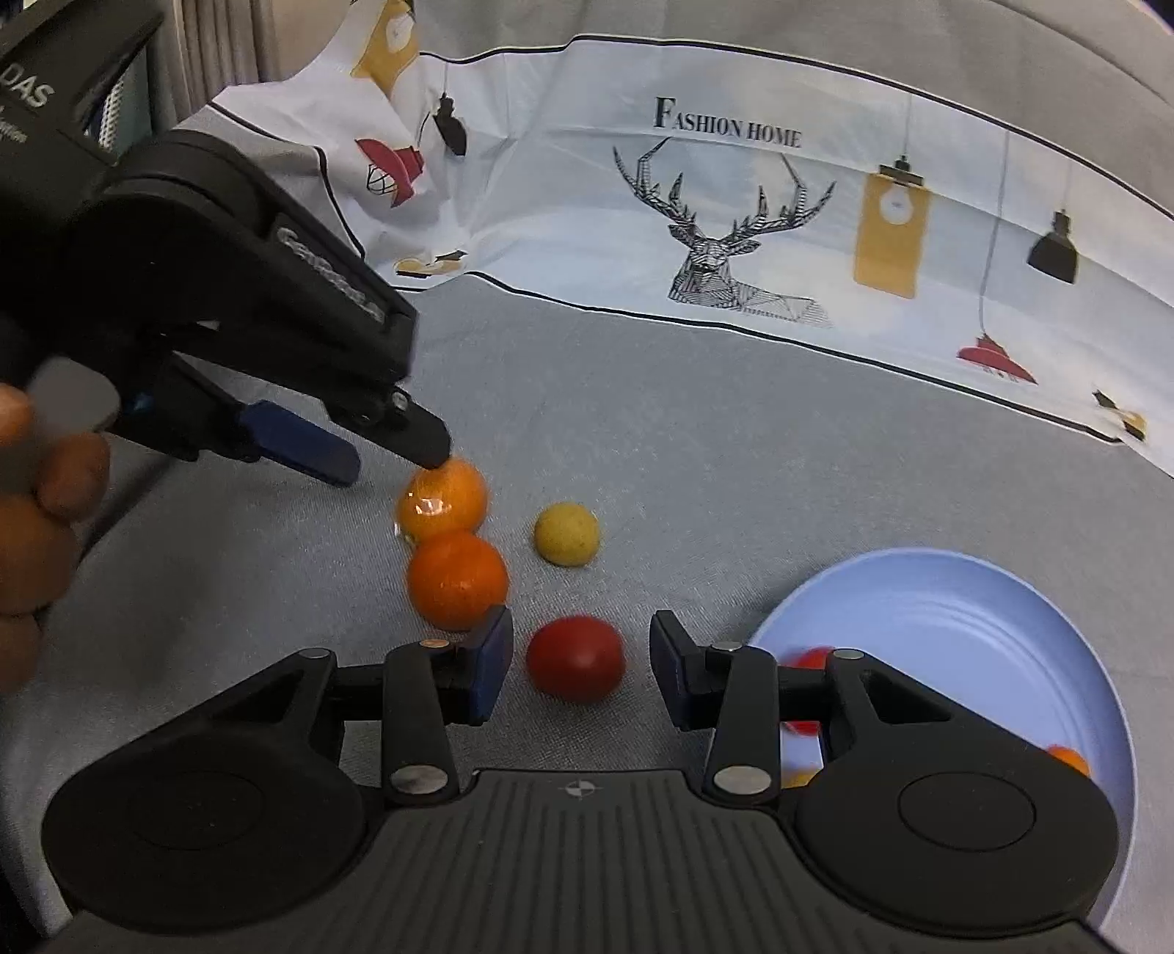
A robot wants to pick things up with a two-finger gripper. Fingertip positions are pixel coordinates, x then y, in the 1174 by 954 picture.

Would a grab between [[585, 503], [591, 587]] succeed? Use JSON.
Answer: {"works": true}

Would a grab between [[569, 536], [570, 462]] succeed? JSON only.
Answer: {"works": false, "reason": "finger_hits_object"}

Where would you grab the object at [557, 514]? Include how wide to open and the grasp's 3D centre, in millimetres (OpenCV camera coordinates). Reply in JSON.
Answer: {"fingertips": [[508, 542], [624, 544]], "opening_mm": 47, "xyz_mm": [-6, 21, 223]}

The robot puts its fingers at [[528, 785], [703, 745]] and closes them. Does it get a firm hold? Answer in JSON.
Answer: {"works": false, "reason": "misses"}

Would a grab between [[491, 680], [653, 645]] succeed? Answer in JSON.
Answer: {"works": true}

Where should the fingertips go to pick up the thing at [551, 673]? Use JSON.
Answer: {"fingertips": [[573, 732], [577, 609]]}

